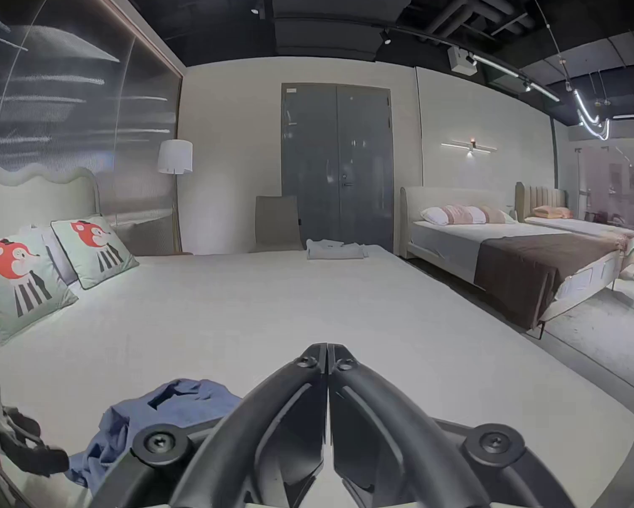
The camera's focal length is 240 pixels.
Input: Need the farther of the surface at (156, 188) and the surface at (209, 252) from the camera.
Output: the surface at (209, 252)
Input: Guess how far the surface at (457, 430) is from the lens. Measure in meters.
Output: around 0.06 m
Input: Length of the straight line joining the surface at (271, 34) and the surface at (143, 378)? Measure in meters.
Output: around 3.76 m
